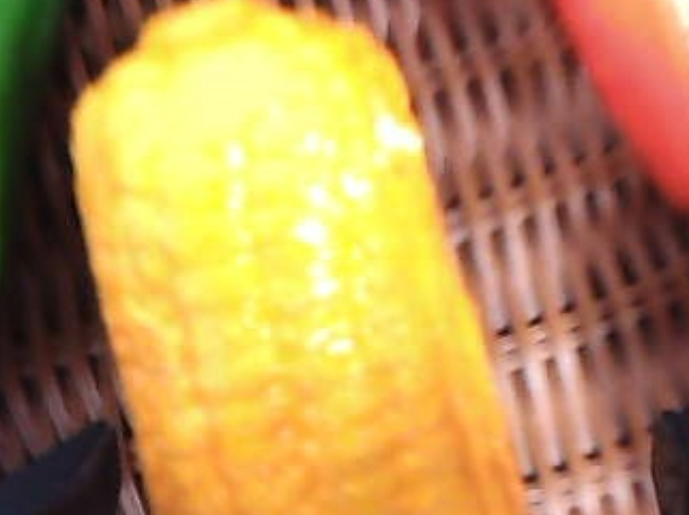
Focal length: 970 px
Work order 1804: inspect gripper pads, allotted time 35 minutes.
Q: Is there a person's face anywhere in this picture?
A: No, there isn't.
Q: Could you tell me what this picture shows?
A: A shiny yellow ear of corn lies on a brown woven surface, with a bit of something green at the left, something red at the upper right, and dark tips at the lower edges.
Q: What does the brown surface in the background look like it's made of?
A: Woven wicker or rattan
Q: Determine the distance from the corn at (320, 402) to pixel (610, 428). [cm]
A: 6.5 centimeters
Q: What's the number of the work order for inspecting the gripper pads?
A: The work order number is 1804.
Q: distance from camera to the corn at (320, 402)? [cm]
A: 11.1 centimeters
